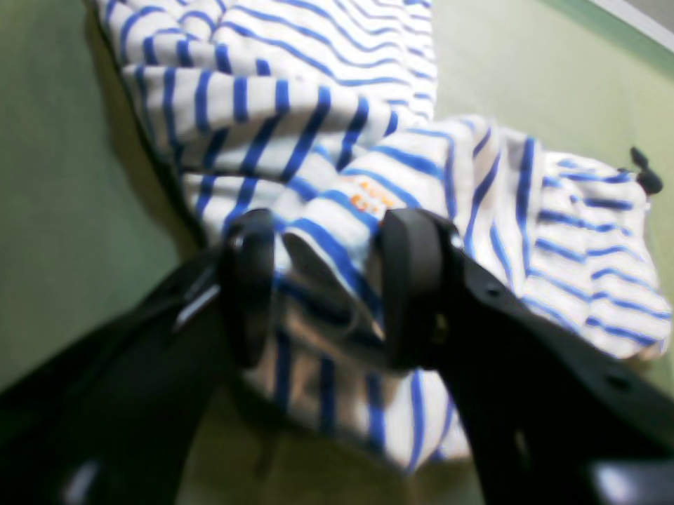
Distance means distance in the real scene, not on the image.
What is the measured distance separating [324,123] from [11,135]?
16.9 centimetres

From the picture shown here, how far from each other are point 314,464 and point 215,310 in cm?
11.5

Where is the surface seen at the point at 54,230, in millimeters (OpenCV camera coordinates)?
(-139, -11, 184)

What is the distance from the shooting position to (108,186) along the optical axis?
7.95 inches

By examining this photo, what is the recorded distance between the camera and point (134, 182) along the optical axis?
0.680 feet

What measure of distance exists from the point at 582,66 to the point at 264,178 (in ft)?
1.311

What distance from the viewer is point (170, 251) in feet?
0.641

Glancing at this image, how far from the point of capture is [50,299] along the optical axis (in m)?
0.170

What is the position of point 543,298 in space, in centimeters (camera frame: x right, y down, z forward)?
(11.2, 2.5, 20.7)

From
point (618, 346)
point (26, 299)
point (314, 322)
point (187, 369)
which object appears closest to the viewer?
point (187, 369)

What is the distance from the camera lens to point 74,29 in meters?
0.241

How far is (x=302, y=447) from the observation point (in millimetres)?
172

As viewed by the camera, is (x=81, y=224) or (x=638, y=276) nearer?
(x=81, y=224)

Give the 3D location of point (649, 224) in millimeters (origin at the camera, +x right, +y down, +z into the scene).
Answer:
(257, -23, 314)

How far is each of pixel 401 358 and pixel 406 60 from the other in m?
0.268

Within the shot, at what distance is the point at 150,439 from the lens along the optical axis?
2.72 inches

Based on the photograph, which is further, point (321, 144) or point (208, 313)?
point (321, 144)

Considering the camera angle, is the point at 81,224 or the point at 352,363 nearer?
the point at 352,363

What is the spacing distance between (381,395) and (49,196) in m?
0.189

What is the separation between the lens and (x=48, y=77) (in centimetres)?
22.1

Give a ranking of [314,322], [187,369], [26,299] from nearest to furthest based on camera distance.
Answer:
[187,369]
[314,322]
[26,299]

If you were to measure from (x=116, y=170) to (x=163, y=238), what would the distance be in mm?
49

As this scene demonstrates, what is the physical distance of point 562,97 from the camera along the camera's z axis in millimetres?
363
